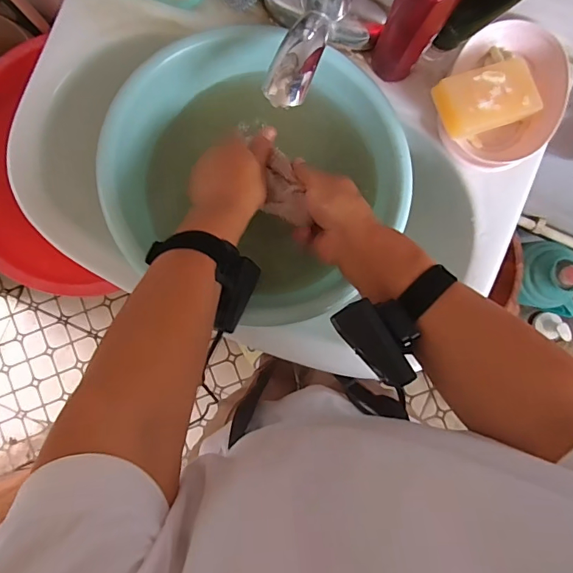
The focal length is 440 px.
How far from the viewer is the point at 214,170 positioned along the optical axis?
16.21 inches

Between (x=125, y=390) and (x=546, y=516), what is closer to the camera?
(x=546, y=516)

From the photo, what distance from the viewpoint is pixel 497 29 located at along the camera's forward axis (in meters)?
0.47

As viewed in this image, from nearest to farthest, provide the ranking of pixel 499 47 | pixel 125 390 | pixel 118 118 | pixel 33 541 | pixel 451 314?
pixel 33 541, pixel 125 390, pixel 451 314, pixel 118 118, pixel 499 47

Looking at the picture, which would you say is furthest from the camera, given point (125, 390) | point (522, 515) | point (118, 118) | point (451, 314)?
point (118, 118)

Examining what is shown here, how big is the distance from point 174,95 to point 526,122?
1.219 feet

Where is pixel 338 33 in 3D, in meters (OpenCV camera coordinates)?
(0.054, -0.269, 0.454)

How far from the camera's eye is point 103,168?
16.27 inches

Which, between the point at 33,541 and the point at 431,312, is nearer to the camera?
the point at 33,541

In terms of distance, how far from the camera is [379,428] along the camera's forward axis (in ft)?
1.04

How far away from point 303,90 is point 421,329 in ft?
0.81

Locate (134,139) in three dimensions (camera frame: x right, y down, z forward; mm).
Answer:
(-157, -152, 434)

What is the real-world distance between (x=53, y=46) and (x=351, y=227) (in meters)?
0.40

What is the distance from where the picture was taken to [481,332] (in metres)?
0.32

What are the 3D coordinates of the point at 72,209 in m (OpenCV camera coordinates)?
(-0.258, -0.093, 0.508)

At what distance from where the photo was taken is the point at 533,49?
1.492 ft

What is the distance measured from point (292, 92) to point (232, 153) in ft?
0.27

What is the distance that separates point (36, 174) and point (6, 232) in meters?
0.43

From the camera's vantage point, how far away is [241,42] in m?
0.46

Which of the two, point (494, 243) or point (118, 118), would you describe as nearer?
point (118, 118)

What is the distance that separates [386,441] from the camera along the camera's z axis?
11.57 inches

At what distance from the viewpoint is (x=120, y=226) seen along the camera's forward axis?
16.53 inches

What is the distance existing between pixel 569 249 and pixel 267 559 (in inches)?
41.46
